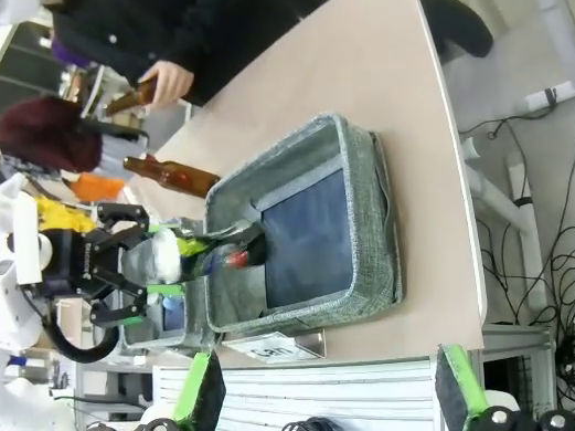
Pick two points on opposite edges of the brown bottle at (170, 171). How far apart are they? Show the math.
Actual size ~ 5.0 cm
Opposite edges: (166, 187), (174, 161)
Apparent size = sqrt((174 - 166)**2 + (187 - 161)**2) = 27 px
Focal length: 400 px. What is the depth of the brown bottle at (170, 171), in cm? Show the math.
Distance from the camera = focal length * actual size / apparent size = 400 * 5.0 / 27 = 74.1 cm
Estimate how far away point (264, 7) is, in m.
0.827
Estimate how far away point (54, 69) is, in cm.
493.8
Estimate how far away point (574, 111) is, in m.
1.144
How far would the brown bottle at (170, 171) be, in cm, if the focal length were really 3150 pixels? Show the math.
Distance from the camera = focal length * actual size / apparent size = 3150 * 5.0 / 27 = 583.3 cm
